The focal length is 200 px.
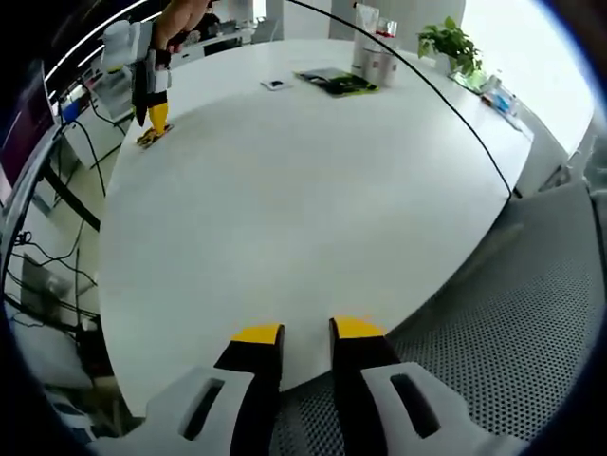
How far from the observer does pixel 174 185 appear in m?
0.18

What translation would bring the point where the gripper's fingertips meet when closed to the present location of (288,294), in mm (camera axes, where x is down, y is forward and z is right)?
(-5, 9, -10)

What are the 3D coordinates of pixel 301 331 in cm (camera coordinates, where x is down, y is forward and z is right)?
(6.8, 12.1, -0.4)

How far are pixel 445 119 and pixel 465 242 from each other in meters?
0.30

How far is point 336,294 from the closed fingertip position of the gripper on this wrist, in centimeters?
2.5

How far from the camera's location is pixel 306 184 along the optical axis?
7.12 inches

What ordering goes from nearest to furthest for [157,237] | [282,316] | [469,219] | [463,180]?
[282,316] → [157,237] → [469,219] → [463,180]

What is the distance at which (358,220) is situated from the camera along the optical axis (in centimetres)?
16.4

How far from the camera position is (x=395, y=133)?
9.25 inches

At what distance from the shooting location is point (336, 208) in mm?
169

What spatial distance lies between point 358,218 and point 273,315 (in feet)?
0.34

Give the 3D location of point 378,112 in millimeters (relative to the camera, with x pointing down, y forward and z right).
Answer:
(-180, 263, 112)

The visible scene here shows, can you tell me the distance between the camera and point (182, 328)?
114mm

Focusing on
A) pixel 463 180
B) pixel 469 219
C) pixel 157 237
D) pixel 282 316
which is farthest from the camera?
pixel 463 180

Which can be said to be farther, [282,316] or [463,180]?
[463,180]

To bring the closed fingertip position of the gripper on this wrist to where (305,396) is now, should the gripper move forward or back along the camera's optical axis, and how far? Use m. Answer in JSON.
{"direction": "back", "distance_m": 0.027}

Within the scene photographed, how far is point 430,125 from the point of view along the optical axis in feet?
0.86

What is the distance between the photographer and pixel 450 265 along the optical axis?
5.67 inches

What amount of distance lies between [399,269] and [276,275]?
9.4cm

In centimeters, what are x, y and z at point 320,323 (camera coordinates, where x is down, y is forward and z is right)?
(6.4, 12.4, 0.9)

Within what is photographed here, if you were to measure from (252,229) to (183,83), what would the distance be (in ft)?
1.85

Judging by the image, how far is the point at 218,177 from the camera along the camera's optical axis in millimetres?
185

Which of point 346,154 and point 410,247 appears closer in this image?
point 410,247

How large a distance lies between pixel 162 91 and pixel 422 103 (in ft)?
1.55

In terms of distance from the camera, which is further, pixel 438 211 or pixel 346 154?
pixel 346 154

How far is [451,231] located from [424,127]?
19.5 centimetres

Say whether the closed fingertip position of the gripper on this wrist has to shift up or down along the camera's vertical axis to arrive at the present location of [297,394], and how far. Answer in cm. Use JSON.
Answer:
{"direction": "down", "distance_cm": 5.8}
